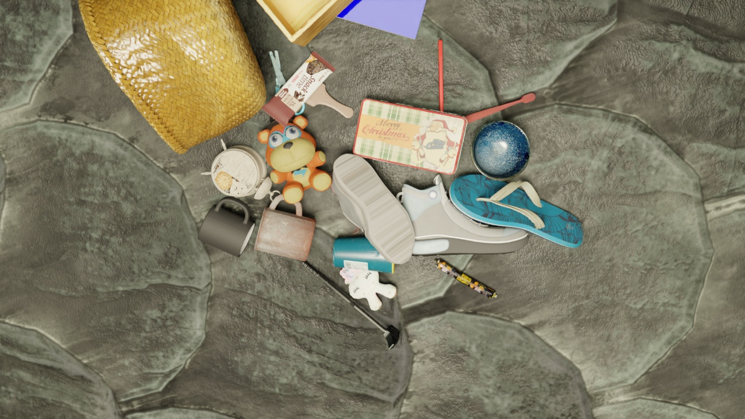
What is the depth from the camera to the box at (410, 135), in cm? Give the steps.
Edges: (357, 125), (462, 146)
Physical span across the view ≈ 20.5 cm
Span in pixels = √((462 − 357)² + (146 − 125)²) = 107 px
Focal length ≈ 530 px
Depth = focal length × physical span ÷ span in pixels = 530 × 20.5 ÷ 107 = 101.5 cm
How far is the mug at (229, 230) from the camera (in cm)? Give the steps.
Edges: (239, 199), (218, 249)
Physical span across the view ≈ 10.7 cm
Span in pixels = √((239 − 218)² + (249 − 199)²) = 54 px
Depth = focal length × physical span ÷ span in pixels = 530 × 10.7 ÷ 54 = 105.0 cm
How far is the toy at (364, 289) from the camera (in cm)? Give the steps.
Edges: (340, 270), (382, 304)
Physical span across the view ≈ 11.2 cm
Span in pixels = √((382 − 340)² + (304 − 270)²) = 54 px
Depth = focal length × physical span ÷ span in pixels = 530 × 11.2 ÷ 54 = 109.9 cm
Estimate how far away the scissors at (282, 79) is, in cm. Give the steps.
Edges: (269, 51), (300, 114)
Physical span across the view ≈ 13.7 cm
Span in pixels = √((300 − 269)² + (114 − 51)²) = 70 px
Depth = focal length × physical span ÷ span in pixels = 530 × 13.7 ÷ 70 = 103.7 cm
